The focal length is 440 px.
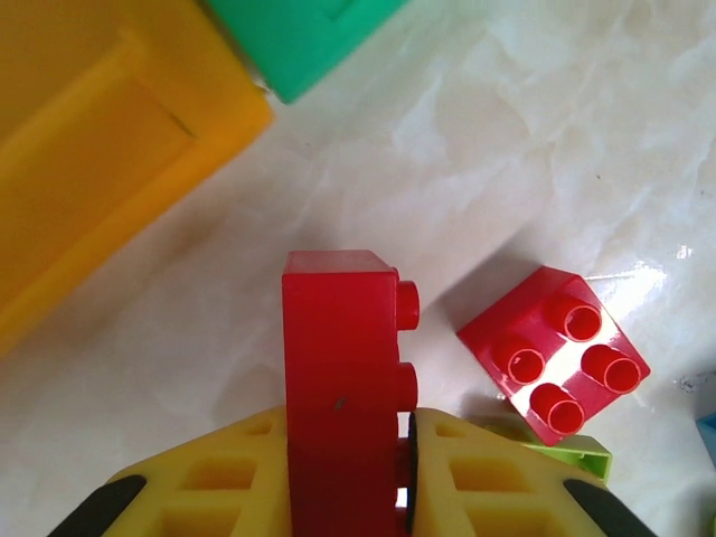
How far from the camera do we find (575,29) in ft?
0.375

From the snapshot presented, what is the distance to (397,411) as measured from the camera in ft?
0.259

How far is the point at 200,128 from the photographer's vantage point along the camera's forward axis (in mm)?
83

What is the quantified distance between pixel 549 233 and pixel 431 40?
0.061 m

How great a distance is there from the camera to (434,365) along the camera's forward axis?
0.126 m

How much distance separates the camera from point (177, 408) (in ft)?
0.419

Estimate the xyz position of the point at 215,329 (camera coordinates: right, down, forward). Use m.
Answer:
(-0.038, 0.016, 0.125)

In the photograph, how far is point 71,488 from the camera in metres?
0.131

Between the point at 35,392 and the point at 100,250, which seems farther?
the point at 35,392

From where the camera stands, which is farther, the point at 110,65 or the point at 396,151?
the point at 396,151

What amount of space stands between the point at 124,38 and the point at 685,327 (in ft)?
0.498

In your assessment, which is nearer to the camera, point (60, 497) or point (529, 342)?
point (529, 342)

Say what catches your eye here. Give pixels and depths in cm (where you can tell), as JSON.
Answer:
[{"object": "lime lego", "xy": [565, 453]}, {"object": "orange bin", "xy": [90, 145], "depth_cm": 7.8}, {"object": "square red lego", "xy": [554, 352], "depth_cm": 10.5}]

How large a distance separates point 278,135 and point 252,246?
0.101ft

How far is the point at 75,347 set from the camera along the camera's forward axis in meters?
0.125

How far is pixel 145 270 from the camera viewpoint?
0.402 feet

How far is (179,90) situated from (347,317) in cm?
5.0

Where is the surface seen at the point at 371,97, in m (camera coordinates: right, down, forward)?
(0.006, -0.046, 0.117)
